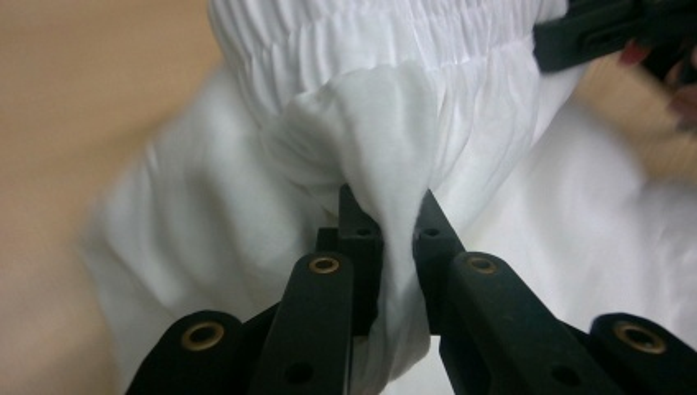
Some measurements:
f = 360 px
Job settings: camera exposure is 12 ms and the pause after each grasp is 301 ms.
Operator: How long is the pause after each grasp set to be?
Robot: 301 ms
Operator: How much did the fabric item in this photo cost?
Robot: The photo doesn't show a price, so I can't tell what it cost.
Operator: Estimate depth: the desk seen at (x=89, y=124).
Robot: 174 millimeters
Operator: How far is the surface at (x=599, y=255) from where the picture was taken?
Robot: 231 millimeters
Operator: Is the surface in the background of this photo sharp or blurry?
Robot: The background surface looks soft and blurry.
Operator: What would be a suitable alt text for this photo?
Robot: Black gripper jaws pinch a fold of white gathered fabric above a tan surface.
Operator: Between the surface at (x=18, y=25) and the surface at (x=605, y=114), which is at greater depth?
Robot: the surface at (x=605, y=114)
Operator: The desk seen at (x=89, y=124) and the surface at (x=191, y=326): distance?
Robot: 165 millimeters
